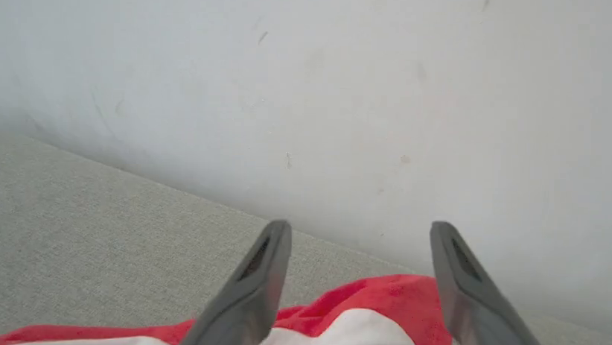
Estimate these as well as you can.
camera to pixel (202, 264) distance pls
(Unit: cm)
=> Around 27.4 cm.
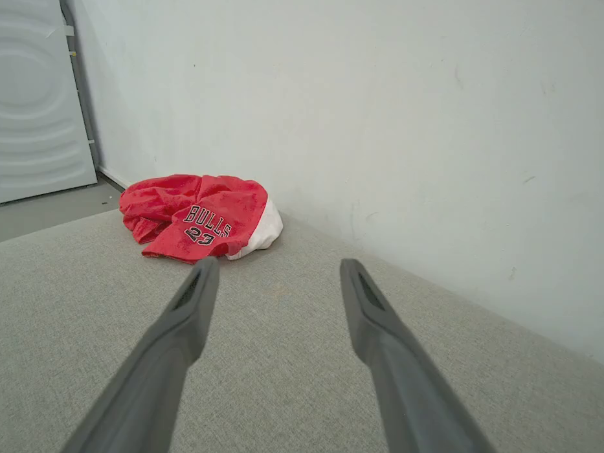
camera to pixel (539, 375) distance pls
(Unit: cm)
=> Around 25.9 cm.
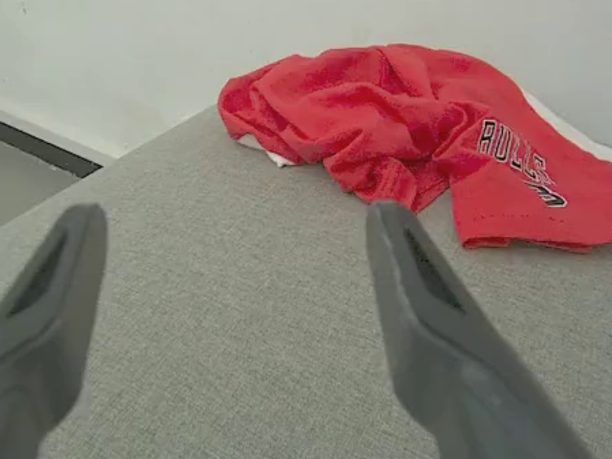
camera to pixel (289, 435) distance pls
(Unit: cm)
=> Around 26.6 cm.
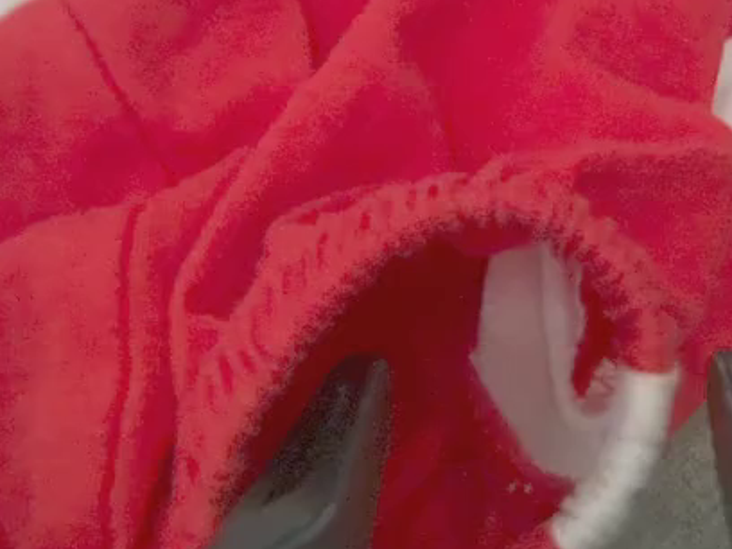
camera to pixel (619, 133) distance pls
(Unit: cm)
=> Around 12.2 cm.
